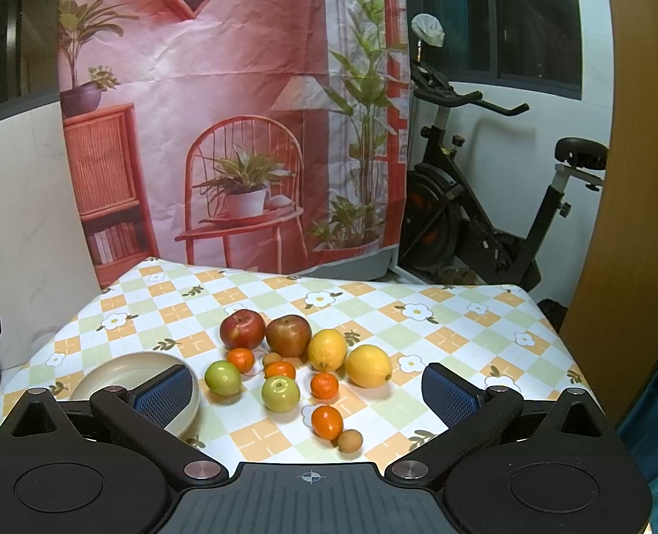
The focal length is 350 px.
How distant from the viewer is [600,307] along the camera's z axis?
0.698 metres

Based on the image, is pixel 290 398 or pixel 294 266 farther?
pixel 294 266

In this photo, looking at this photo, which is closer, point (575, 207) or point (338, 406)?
point (338, 406)

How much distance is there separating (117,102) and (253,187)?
1.695 ft

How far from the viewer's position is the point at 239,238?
1.154 m

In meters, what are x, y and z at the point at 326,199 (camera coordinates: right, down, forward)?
(-0.009, -0.252, 1.296)

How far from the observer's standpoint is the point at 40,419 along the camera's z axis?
6.4 cm

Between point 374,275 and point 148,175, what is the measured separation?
1.052 m

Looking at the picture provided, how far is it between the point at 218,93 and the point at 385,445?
99.1 centimetres

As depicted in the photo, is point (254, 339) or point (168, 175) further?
point (168, 175)

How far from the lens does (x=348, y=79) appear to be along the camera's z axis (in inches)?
44.93

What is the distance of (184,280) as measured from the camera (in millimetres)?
716

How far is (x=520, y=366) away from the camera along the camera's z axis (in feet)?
1.553

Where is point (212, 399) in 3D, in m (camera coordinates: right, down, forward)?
(-0.152, 0.175, 0.426)

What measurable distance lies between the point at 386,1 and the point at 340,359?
4.365 ft

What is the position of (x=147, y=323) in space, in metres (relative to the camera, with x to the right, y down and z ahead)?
(-0.325, 0.099, 0.570)

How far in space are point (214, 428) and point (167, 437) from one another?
1.220ft

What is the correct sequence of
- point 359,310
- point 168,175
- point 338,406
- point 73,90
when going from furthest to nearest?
point 168,175 > point 73,90 > point 359,310 > point 338,406

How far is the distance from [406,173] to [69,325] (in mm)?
1335

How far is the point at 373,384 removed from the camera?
0.429m

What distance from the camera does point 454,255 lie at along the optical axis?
1522 mm

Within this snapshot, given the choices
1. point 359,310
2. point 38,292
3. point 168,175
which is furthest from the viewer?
point 38,292

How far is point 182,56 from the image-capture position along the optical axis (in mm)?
815
